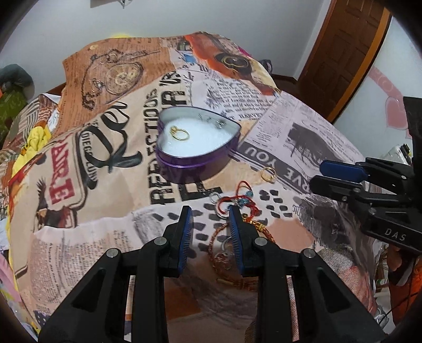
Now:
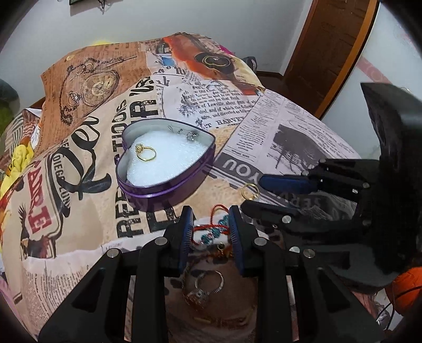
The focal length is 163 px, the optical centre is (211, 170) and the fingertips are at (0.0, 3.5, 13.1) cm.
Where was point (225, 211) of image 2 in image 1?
[247, 188]
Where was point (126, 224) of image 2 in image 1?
[160, 192]
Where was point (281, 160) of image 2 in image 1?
[294, 152]
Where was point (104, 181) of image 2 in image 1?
[135, 157]
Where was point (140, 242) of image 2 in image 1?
[172, 210]
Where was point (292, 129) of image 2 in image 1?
[304, 128]
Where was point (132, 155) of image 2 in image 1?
[166, 135]
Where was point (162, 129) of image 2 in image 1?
[193, 116]
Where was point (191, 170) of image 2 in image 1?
[219, 151]
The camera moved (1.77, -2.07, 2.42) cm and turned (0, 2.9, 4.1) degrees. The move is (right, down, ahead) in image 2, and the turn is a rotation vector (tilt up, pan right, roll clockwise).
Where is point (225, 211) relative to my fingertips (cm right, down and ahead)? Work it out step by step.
Match in image 1: (247, 188)
Lens distortion: small
Corrected for the turn = (247, 188) rotated by (0, -2.9, -4.1) degrees = (240, 186)
Disparity in y = 186 - 211 = -25 px
Pixels from centre = 186 - 170 = 16 px
Depth = (focal length * move down - pixels from centre * move ahead) / disparity = (163 * (-2.07) - 16 * 2.42) / (-25) = (-337.41 - 38.72) / (-25) = -376.13 / (-25) = 15.0 cm
Right of the camera = (x - centre x) * depth / focal length = (225 - 211) * 15.0 / 163 = 1.3 cm
Down from the camera = (y - centre y) * depth / focal length = (211 - 170) * 15.0 / 163 = 3.8 cm
From the fingertips = (right, down, depth) - fingertips = (1.3, 3.8, 15.0) - (0.0, 3.5, 13.1) = (1.3, 0.3, 1.9) cm
Between the fingers? no
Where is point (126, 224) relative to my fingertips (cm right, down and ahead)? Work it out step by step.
Match in image 1: (160, 192)
Lens distortion: too large to triangulate
Estimated depth ≈ 11.9 cm
Right of the camera ≈ -7.2 cm
Down from the camera ≈ 4.6 cm
From the fingertips = (right, down, depth) - fingertips = (-7.2, 4.6, 11.9) - (0.0, 3.5, 13.1) = (-7.2, 1.1, -1.2) cm
Between the fingers? no
